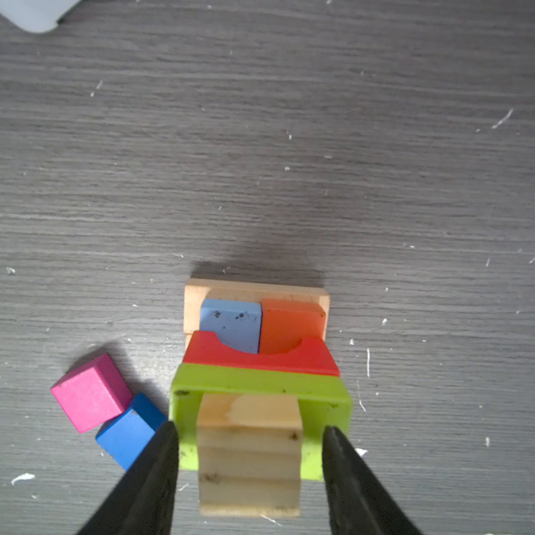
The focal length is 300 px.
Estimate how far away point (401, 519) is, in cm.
6.1
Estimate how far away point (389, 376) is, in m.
0.175
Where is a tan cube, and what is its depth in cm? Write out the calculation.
Location: (248, 444)
Edges: (198, 454), (300, 456)
Size in pixels = √((300 − 198)² + (456 − 454)²) = 102 px
Physical size ≈ 2.9 cm
Depth = focal length × physical size / size in pixels = 300 × 2.9 / 102 = 8.5 cm
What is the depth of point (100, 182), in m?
0.153
